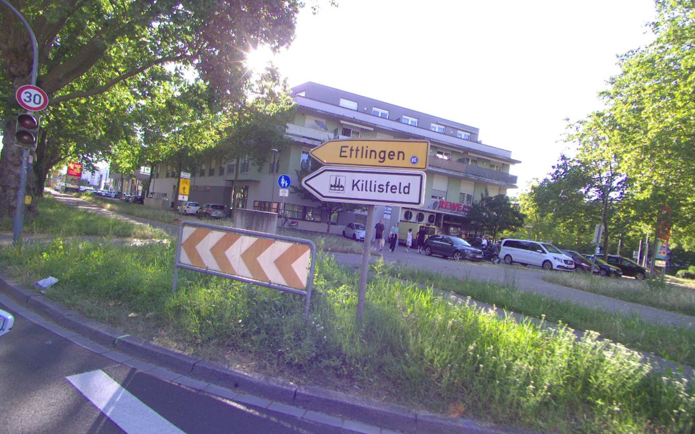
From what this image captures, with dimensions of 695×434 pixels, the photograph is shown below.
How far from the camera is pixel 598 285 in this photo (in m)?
15.0

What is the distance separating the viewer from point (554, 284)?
15.2 meters

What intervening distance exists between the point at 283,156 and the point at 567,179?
24635mm

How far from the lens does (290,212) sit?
34330 millimetres

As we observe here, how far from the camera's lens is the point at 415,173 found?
4.04 metres

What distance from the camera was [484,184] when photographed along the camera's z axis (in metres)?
42.1

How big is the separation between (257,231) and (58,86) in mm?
9728

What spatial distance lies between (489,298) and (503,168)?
39.3m

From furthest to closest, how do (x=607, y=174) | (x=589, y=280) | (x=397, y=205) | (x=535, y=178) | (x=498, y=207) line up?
(x=535, y=178) → (x=498, y=207) → (x=607, y=174) → (x=589, y=280) → (x=397, y=205)

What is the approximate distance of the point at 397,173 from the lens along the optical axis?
13.4 feet

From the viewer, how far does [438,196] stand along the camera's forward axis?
4050 millimetres

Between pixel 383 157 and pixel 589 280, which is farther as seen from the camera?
pixel 383 157

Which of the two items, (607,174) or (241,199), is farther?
(241,199)

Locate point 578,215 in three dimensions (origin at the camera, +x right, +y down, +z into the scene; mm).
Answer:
(17937, -881, 27901)

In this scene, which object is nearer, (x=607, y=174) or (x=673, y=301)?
(x=673, y=301)

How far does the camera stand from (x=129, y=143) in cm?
4631

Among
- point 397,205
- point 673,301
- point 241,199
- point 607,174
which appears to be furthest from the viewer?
point 241,199

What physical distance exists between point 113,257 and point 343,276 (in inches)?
165

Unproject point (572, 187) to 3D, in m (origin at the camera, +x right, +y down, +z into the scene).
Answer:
(16.78, -2.83, 26.80)

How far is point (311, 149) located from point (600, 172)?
2528cm

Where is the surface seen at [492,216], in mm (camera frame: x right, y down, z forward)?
(14227, -1023, 35552)

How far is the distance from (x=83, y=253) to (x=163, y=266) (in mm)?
2117

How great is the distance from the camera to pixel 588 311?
7.64 metres
